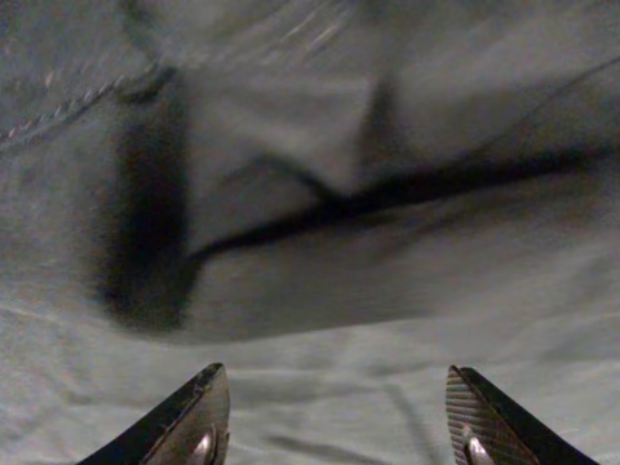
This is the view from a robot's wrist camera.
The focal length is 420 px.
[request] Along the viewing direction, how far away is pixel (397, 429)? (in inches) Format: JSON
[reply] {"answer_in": 6.4}
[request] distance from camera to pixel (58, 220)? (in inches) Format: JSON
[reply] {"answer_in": 5.3}
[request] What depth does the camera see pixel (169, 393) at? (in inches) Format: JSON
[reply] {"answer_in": 6.2}
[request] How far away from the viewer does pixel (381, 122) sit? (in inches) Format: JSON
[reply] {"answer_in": 4.8}
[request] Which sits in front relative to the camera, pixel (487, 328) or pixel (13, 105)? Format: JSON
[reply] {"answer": "pixel (13, 105)"}
